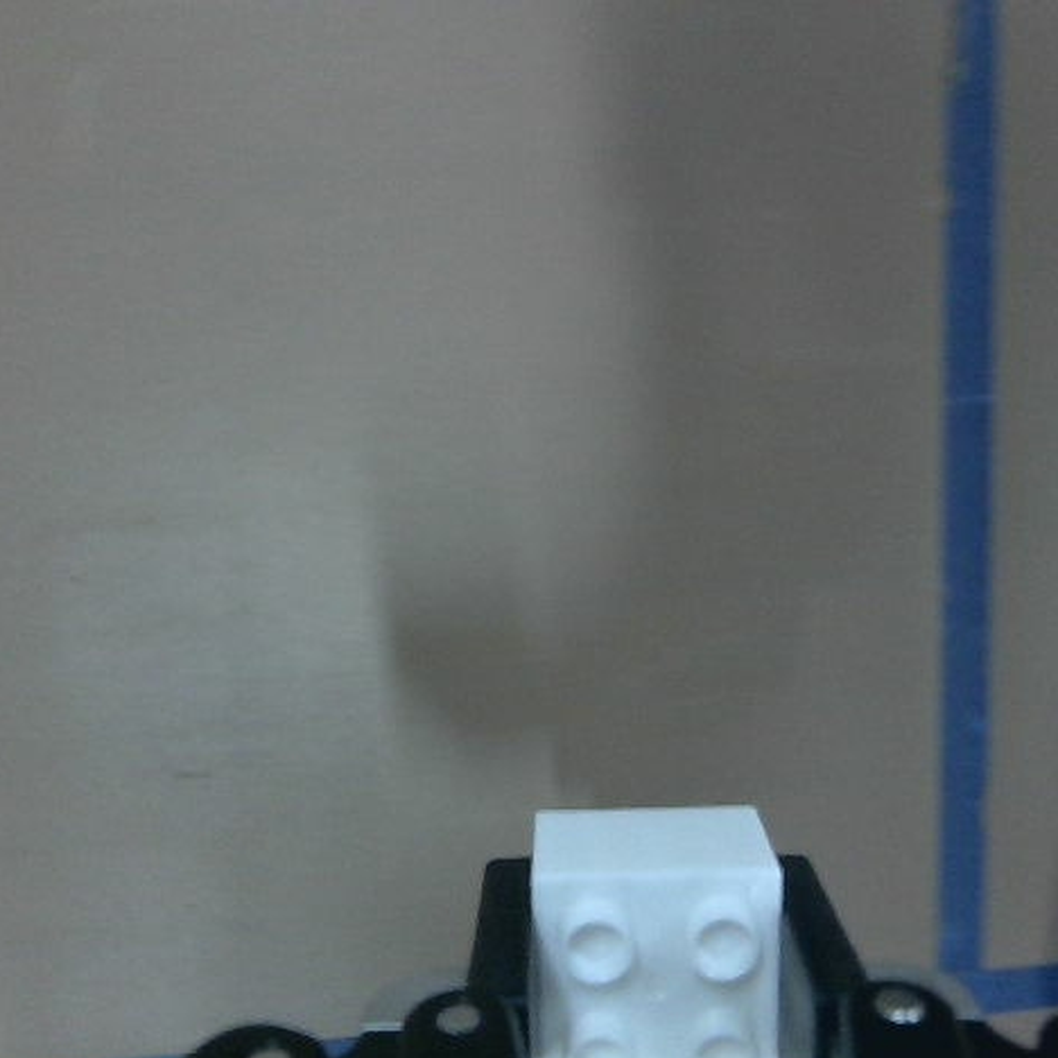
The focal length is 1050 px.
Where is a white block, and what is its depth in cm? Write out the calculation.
Position in the image: (656, 903)
Edge pixels: (536, 946), (778, 946)
Size in the image = 778 - 536 = 242 px
Real size ≈ 3.2 cm
Distance = focal length · real size / size in the image = 1050 · 3.2 / 242 = 13.9 cm
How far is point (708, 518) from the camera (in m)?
0.207
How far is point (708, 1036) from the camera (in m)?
0.138
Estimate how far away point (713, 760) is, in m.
0.213
